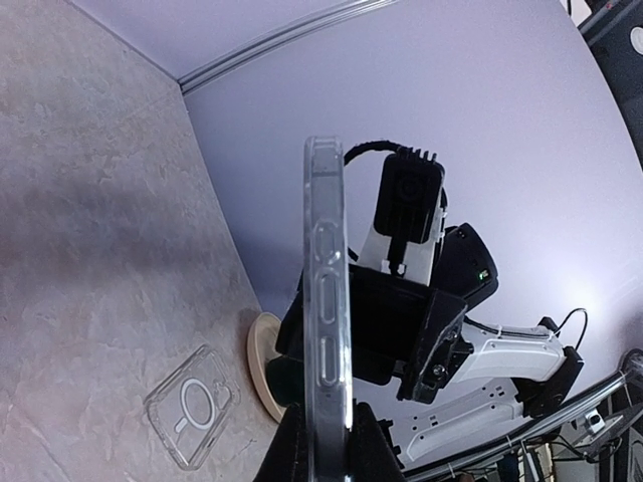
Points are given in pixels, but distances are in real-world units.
Prompt: What is the direct line distance between the spot at (605, 269) and the spot at (401, 285)? No need to be exact.
Response: 72 centimeters.

Prompt: How far away does the spot at (605, 269) sit from the point where this was shot? No need to be exact.
Response: 62 centimeters.

Prompt: Of the spot at (609, 191) and the spot at (376, 377), which one is farther from the camera?
Response: The spot at (609, 191).

Prompt: how far away is the spot at (401, 285) from the camera in this shot
No need to be exact.
Response: 21 centimeters.

Prompt: Work out how far the spot at (565, 328) is from the camera's viewpoint. No need to be exact.
Response: 64 centimeters.

Prompt: I'm trying to tell which is farther from the camera, the spot at (96, 354) or the spot at (36, 398).
Response: The spot at (96, 354).

